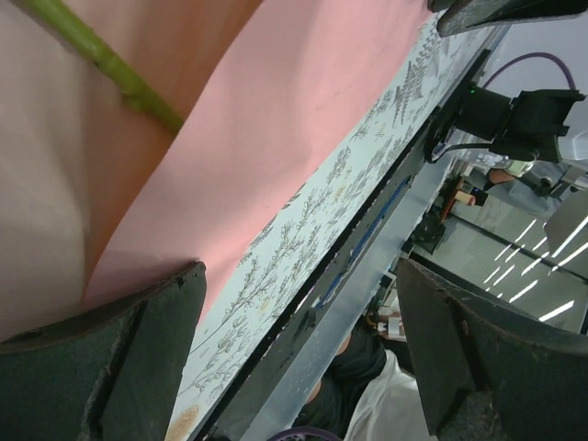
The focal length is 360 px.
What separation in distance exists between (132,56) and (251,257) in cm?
12.5

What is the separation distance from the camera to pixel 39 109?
0.070 meters

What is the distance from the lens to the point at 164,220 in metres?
0.118

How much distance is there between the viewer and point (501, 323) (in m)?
0.080

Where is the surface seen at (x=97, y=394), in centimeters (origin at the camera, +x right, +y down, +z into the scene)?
(-4.3, 3.7, 7.5)

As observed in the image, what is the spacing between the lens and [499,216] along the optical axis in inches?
164.48

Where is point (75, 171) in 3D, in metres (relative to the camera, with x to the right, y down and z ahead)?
(-0.052, -0.012, 0.083)

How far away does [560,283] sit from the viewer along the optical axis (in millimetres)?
3943

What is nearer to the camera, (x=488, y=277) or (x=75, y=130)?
(x=75, y=130)

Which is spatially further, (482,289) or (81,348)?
(482,289)

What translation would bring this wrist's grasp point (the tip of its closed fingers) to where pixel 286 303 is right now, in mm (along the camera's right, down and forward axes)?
(-9, 47, 141)

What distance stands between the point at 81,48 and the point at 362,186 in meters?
0.265

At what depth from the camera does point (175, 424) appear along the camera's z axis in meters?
0.214

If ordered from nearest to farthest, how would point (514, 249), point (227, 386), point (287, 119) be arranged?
point (287, 119) < point (227, 386) < point (514, 249)

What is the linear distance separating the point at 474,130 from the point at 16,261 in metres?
0.531

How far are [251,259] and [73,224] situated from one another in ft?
0.360

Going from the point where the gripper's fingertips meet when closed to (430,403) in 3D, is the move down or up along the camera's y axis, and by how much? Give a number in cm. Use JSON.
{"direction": "down", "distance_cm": 3.6}

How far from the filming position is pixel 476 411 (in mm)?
81

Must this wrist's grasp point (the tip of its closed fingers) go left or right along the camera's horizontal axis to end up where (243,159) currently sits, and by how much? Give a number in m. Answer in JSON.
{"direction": "left", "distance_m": 0.020}

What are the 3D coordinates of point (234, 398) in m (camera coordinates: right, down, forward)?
(-0.053, 0.145, 0.293)

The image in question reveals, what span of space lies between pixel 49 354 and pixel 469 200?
11.549ft

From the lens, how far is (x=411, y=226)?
2.912ft

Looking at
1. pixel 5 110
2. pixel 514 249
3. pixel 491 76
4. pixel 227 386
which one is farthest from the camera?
pixel 514 249

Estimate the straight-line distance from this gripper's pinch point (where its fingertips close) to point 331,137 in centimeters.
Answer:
8.8

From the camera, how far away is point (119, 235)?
0.105 metres

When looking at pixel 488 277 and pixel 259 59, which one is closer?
pixel 259 59

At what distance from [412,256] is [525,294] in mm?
1288
